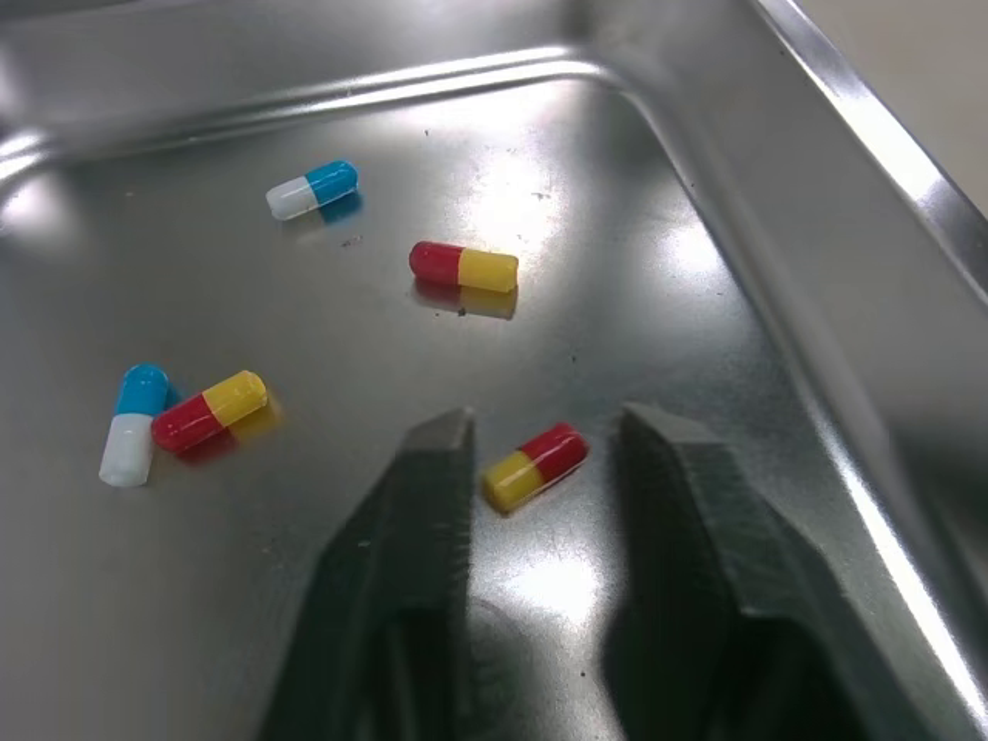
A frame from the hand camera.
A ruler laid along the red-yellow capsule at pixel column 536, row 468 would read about eighteen millimetres.
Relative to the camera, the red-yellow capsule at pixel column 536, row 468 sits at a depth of ninety-seven millimetres.
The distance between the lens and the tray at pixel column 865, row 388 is ninety-seven millimetres.
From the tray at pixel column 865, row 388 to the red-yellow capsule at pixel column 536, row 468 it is fifty-five millimetres.
